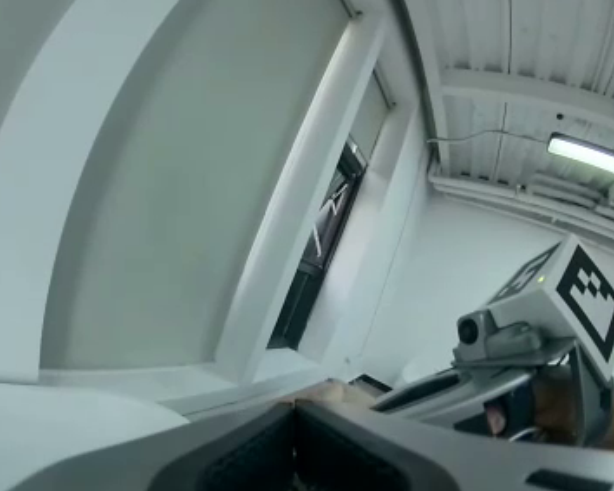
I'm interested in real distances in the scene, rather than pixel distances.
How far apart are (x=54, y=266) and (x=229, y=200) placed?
0.67m

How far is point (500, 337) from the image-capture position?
13.7cm

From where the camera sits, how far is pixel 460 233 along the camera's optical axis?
289.8 cm

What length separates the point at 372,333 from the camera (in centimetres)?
268.8

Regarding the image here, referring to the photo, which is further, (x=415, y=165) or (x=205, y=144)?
(x=415, y=165)

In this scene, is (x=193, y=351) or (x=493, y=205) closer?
(x=193, y=351)

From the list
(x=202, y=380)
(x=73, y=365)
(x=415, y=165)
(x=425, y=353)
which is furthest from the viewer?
(x=425, y=353)

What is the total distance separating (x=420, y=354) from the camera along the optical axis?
2.76 m

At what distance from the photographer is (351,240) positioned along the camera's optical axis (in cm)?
194.7

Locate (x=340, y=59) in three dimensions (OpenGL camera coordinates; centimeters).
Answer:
(19.0, 100.9, -128.5)

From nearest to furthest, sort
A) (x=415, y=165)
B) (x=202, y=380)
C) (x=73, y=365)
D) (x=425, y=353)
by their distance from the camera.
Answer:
1. (x=73, y=365)
2. (x=202, y=380)
3. (x=415, y=165)
4. (x=425, y=353)

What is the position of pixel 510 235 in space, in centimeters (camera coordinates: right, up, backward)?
(234.3, 16.1, -263.5)

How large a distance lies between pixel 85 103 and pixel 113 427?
847 mm

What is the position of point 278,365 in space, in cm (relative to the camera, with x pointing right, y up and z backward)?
(-17.2, -73.6, -150.5)

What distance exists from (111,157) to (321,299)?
160.2 cm

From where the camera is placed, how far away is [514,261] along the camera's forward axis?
8.388 feet

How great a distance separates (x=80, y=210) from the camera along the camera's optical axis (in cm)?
60.9

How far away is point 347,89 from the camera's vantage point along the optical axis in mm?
1222

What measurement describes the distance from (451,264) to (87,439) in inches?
131.00

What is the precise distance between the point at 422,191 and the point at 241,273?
238.2 centimetres

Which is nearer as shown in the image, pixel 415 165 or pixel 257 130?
pixel 257 130

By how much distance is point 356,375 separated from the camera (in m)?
2.76

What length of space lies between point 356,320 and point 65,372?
198.1 cm
